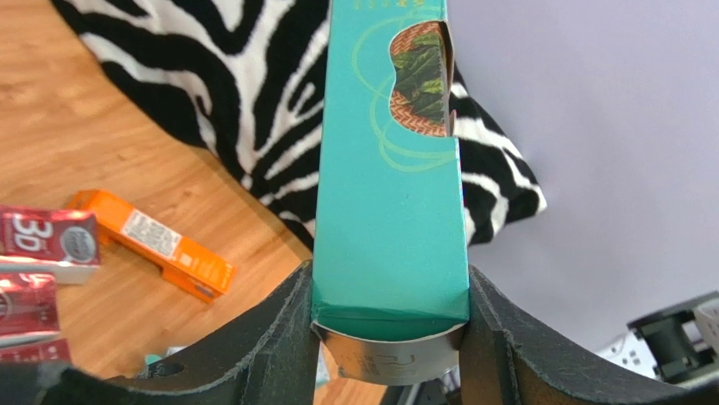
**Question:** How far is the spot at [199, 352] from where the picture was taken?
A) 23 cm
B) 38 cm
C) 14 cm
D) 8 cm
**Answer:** D

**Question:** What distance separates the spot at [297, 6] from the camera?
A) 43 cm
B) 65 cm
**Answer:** B

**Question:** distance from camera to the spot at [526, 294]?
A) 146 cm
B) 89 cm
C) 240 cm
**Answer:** B

